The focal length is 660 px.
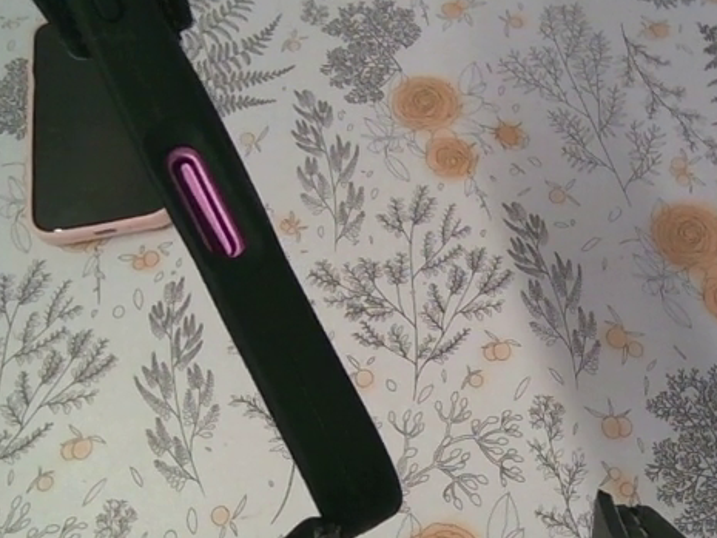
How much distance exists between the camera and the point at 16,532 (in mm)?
313

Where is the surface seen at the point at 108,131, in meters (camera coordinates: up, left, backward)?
(0.074, 0.133, -0.394)

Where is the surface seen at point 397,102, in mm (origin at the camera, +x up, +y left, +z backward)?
(99, -25, -403)

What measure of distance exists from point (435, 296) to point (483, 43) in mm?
176

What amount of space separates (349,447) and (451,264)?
0.266 metres

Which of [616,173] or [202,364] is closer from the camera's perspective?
[202,364]

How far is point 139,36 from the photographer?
112 mm

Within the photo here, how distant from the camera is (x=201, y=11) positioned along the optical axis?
0.446 metres

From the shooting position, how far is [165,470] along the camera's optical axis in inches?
12.51

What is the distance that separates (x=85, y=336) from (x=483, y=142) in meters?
0.235

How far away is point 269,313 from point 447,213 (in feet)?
0.910

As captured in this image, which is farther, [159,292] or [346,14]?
[346,14]

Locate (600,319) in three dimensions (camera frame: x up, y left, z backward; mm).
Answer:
(-26, -126, -329)

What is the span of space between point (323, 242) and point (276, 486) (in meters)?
0.128

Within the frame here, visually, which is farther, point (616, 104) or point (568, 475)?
point (616, 104)

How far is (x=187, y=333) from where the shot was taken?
348 millimetres

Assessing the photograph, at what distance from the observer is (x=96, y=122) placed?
1.304ft

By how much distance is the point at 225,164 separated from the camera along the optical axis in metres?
0.105

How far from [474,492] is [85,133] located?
0.283 meters

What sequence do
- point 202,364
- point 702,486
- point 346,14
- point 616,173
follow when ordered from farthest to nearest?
1. point 346,14
2. point 616,173
3. point 202,364
4. point 702,486

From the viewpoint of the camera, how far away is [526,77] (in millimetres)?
403

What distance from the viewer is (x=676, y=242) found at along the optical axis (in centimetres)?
34.4

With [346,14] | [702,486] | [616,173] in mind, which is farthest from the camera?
[346,14]
